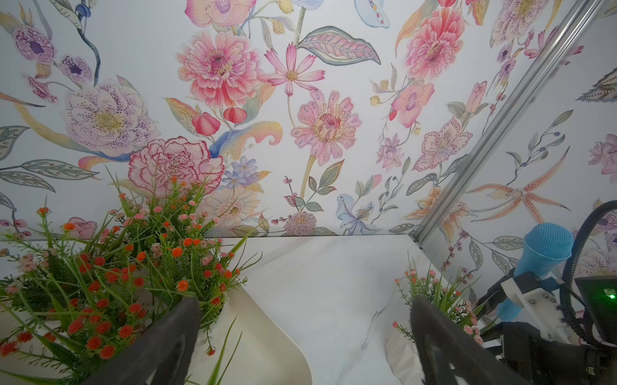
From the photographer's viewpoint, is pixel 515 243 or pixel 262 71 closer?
pixel 262 71

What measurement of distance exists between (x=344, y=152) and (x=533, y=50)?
19.41 inches

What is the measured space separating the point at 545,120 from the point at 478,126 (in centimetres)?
12.5

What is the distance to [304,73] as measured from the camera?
0.378m

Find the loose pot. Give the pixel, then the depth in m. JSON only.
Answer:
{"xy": [400, 349], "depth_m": 0.378}

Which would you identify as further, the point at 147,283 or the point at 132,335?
the point at 147,283

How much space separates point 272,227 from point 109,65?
1.317ft

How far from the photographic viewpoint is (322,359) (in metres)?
0.367

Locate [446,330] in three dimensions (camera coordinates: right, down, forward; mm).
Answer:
(48, 46, 74)

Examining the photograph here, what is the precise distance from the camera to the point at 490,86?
0.519 metres

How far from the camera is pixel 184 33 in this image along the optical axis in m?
0.305

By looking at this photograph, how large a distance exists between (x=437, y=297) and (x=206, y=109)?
1.564 feet

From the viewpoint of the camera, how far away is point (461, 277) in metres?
0.654

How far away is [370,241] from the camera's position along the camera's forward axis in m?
0.657

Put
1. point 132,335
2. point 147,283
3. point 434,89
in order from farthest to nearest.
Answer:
1. point 434,89
2. point 147,283
3. point 132,335

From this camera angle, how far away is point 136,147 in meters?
0.361

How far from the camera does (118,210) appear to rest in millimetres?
406

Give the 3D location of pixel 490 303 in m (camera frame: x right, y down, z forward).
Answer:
(0.321, 0.187, 0.374)

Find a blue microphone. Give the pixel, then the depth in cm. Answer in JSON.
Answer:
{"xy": [547, 247], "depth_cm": 31.5}
